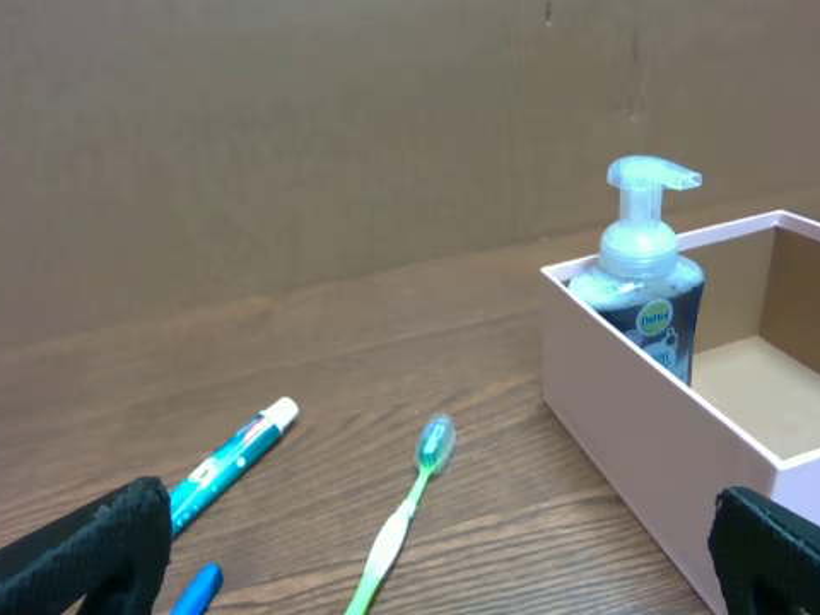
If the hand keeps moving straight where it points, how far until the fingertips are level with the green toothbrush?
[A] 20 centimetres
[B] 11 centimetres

[A]

